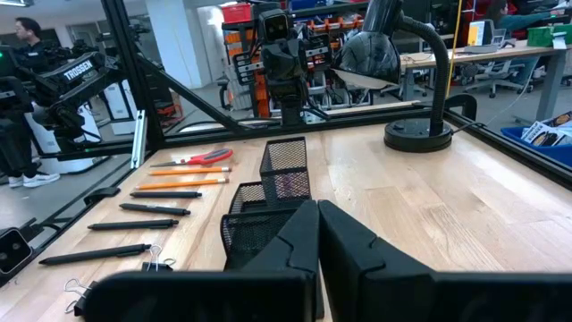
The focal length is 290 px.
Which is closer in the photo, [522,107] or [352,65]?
[352,65]

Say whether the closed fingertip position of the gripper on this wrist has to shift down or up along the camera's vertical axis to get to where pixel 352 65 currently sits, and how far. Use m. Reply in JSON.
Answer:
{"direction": "up", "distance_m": 0.181}

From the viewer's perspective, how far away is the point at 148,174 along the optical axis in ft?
1.939

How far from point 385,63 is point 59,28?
473.8 cm

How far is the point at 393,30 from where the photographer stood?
47.4 cm

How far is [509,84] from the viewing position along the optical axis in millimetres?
3176

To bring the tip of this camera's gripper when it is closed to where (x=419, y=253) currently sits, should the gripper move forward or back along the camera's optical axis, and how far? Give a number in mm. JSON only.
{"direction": "forward", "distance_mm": 201}

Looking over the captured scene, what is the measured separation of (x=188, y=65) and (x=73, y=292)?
14.768 ft

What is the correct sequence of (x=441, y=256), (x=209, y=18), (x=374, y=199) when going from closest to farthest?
(x=441, y=256), (x=374, y=199), (x=209, y=18)

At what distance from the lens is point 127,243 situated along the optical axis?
39.0 cm

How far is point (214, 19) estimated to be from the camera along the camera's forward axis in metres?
4.423

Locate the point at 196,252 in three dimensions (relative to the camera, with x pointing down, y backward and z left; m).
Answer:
(0.112, -0.357, 0.112)

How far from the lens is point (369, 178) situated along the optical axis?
471 mm

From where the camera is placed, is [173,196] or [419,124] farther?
[419,124]

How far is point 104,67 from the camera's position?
750mm

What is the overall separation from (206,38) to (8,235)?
4.598m

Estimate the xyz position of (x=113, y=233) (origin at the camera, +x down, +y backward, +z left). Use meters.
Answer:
(0.103, -0.413, 0.249)

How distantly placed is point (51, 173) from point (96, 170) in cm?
48.2

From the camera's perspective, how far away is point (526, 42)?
2025 millimetres

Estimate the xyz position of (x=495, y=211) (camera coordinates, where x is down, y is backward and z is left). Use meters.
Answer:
(0.061, -0.355, -0.257)

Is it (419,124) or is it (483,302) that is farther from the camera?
(419,124)

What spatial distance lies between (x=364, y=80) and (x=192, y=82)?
439.3 centimetres

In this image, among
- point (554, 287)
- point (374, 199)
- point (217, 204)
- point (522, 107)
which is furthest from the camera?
point (522, 107)

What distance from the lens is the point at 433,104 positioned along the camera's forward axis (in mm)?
533

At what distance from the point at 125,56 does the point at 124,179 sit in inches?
10.80

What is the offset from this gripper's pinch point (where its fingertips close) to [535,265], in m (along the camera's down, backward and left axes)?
(0.081, -0.169, -0.230)

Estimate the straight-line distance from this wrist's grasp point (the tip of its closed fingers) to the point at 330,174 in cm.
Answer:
39.4
